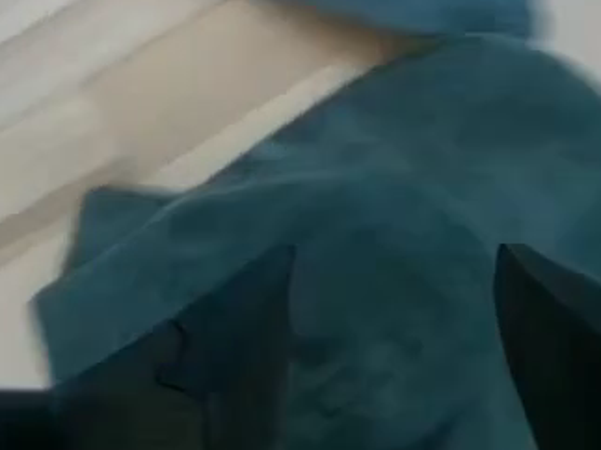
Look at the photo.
Q1. Please say whether the point @ (x=428, y=199) lies to the right of the robot's hand. Yes or no?
A1. yes

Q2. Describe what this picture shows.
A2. A blurry close-up shows a dark teal cloth lying on a pale wood-look surface, with dark gripper parts at the bottom and right and a bit of blue at the top edge.

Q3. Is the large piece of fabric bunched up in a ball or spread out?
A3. Mostly spread out

Q4. how far forward must the claw go to be level with the point @ (x=428, y=199)
[inches] Say it as you would aloud.
A4. three inches

